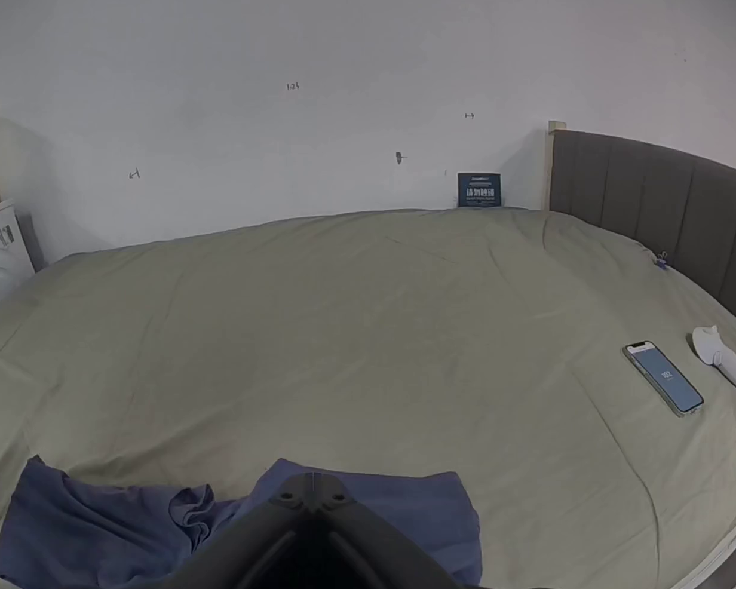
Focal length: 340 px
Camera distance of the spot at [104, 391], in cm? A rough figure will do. 35
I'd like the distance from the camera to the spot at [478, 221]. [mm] 968
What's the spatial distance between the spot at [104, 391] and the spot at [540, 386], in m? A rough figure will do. 0.57
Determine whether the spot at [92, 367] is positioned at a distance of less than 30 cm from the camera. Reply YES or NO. NO
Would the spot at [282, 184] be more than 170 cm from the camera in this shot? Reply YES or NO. NO
